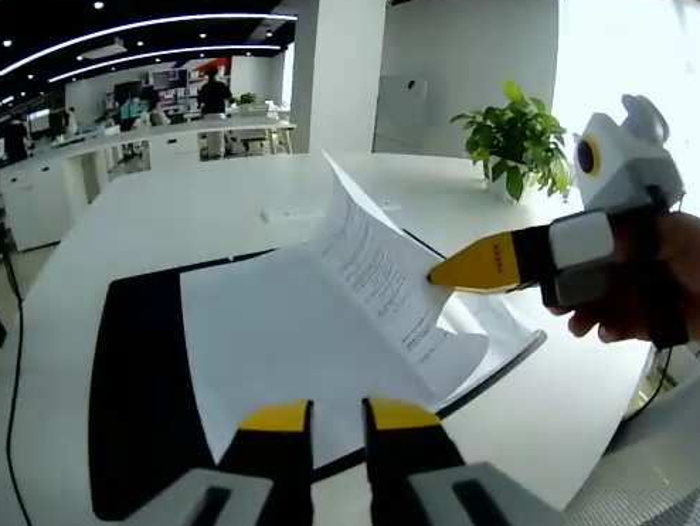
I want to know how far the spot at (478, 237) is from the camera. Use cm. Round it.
55

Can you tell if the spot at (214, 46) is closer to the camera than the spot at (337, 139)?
nope

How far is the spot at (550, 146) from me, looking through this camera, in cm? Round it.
70

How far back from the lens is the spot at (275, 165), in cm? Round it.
91

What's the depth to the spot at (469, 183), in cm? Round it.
96

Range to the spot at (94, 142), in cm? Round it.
186

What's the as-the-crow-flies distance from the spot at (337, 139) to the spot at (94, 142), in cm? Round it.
251

